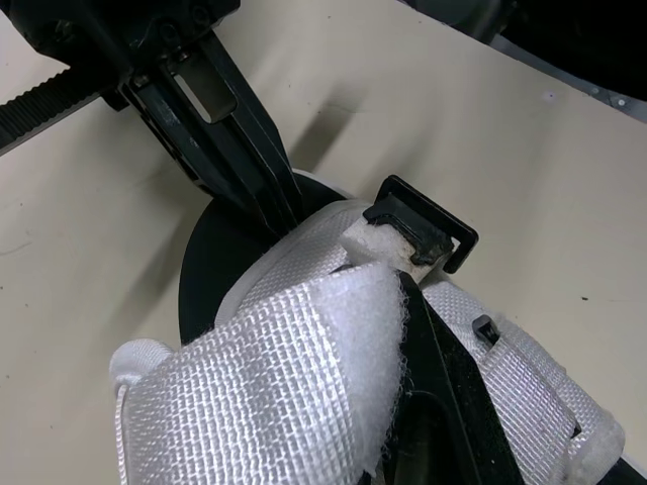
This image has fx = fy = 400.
In this image, the depth of point (178, 122) is roughly one hundred fourteen millimetres.
In this image, the depth of point (160, 194) is roughly one hundred seventy-nine millimetres.
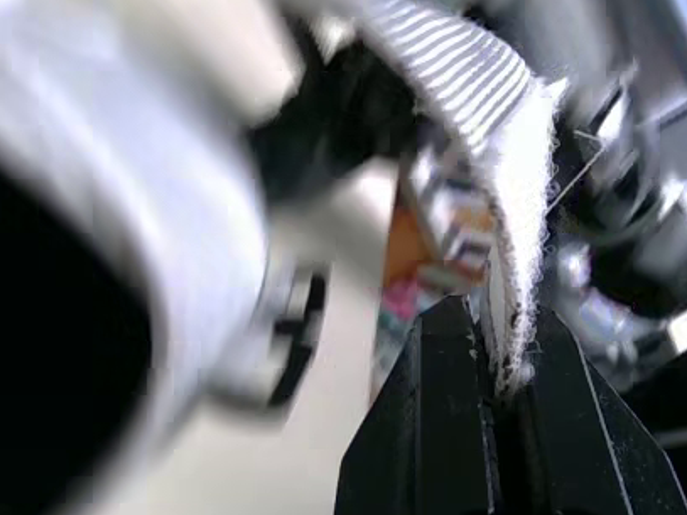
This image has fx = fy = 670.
In this image, the depth of point (384, 93) is roughly two hundred twenty-one millimetres.
In this image, the depth of point (611, 174) is roughly three hundred nine millimetres.
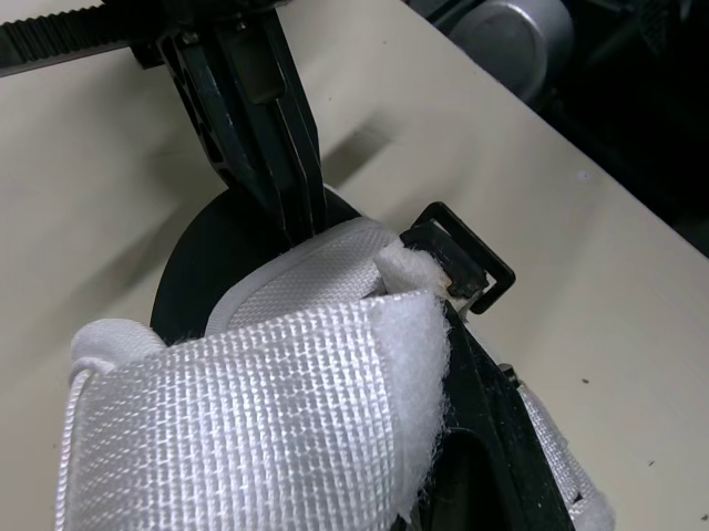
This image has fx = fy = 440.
In this image, the depth of point (391, 303) is roughly sixty millimetres.
In this image, the depth of point (59, 290) is roughly one hundred sixty millimetres.
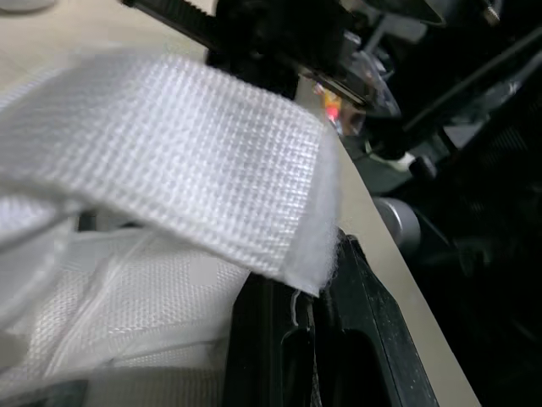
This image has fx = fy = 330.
In this image, the depth of point (161, 327) is roughly one hundred two millimetres.
In this image, the depth of point (283, 52) is roughly one hundred nineteen millimetres.
